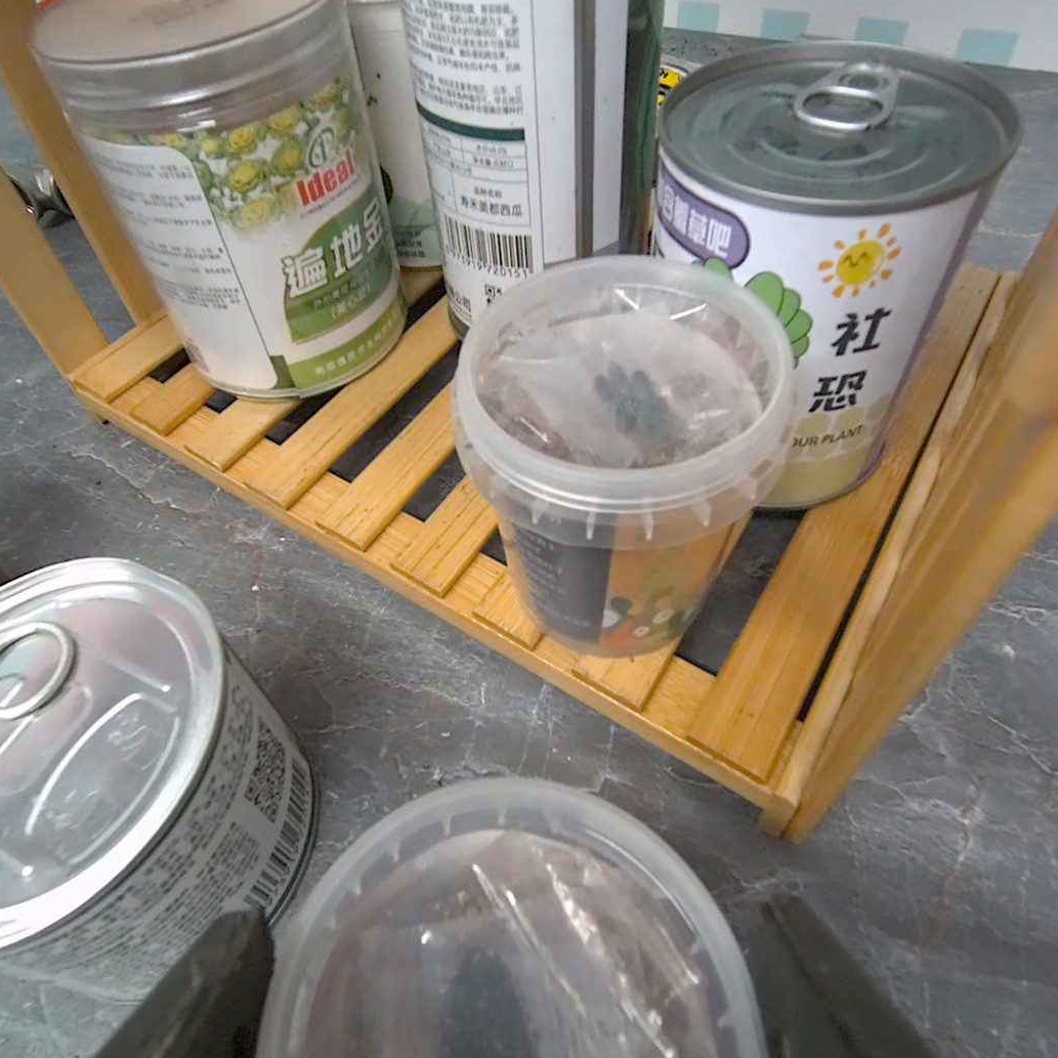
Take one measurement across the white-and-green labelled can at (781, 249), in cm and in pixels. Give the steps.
True span ≈ 6.8 cm
Edge pixels: (656, 195), (933, 315)
Span in the image = sqrt((933 - 656)^2 + (315 - 195)^2) = 302 px
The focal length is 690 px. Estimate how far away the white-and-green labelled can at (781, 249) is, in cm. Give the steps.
Distance from the camera = focal length * true span / span in the image = 690 * 6.8 / 302 = 15.5 cm
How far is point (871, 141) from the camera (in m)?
0.154
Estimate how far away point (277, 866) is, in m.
0.161
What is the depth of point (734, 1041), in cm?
8.3
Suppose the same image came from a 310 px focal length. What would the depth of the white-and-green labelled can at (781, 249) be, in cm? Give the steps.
Distance from the camera = focal length * true span / span in the image = 310 * 6.8 / 302 = 7.0 cm
